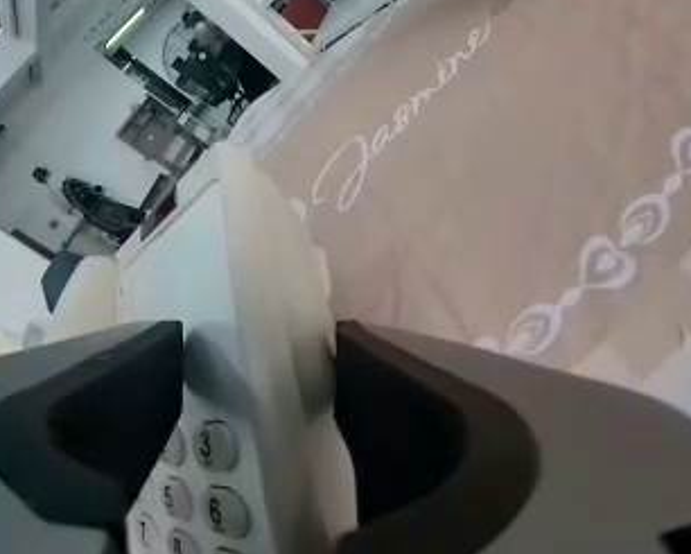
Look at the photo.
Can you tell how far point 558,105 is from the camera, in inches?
Around 5.4 inches.
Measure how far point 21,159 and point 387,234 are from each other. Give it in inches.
About 196.0 inches apart.
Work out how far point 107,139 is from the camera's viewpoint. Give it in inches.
About 141.6 inches.
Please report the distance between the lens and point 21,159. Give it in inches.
Roughly 112.8 inches from the viewpoint.
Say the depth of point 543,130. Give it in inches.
Approximately 5.5 inches.
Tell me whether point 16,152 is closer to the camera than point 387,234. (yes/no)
no
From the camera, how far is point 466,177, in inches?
6.3 inches.
